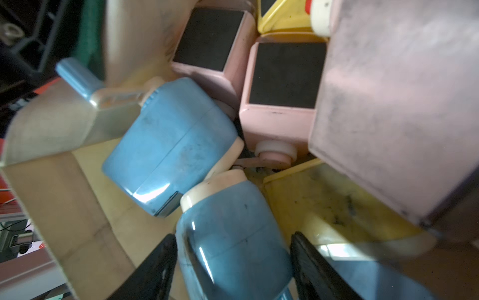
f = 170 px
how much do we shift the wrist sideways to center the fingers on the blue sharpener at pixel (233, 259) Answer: left 0.001 metres
